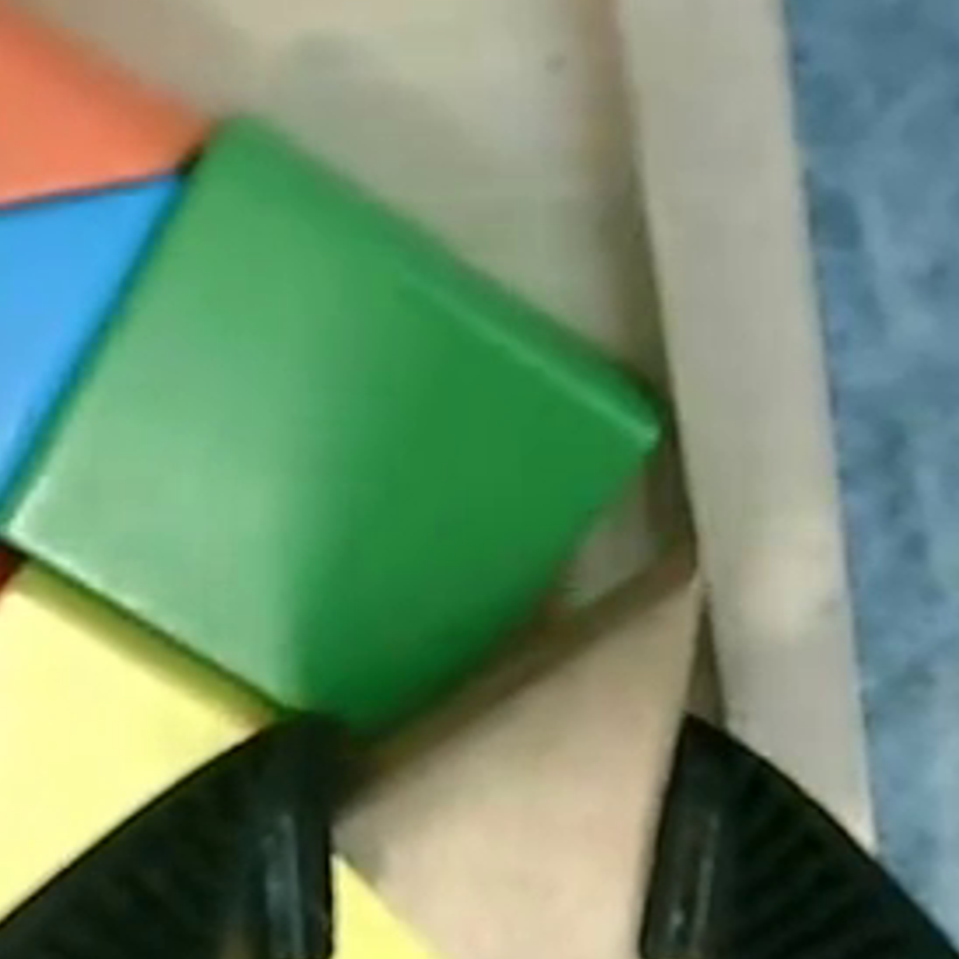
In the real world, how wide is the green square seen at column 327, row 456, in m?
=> The green square seen at column 327, row 456 is approximately 0.036 meters in width.
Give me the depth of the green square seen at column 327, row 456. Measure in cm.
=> Looking through the camera, the green square seen at column 327, row 456 is about 11.2 centimeters away.
